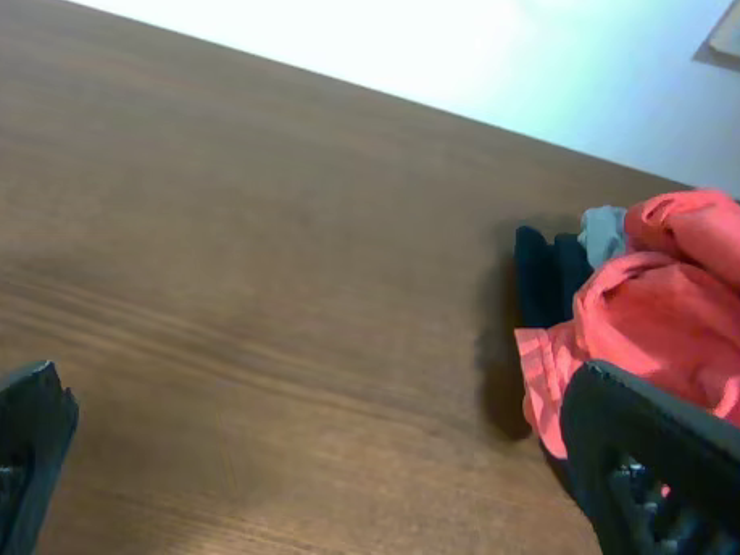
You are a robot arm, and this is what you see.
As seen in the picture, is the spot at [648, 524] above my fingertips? No.
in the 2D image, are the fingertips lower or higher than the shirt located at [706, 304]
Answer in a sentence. The fingertips are lower in the 2D image.
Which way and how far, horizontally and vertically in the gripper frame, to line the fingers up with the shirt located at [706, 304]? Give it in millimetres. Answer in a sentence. The sideways and vertical offset from the gripper's axis to the shirt located at [706, 304] is 194 millimeters right and 54 millimeters down.
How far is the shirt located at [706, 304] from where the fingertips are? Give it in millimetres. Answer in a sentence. The distance from the fingertips to the shirt located at [706, 304] is 254 millimeters.
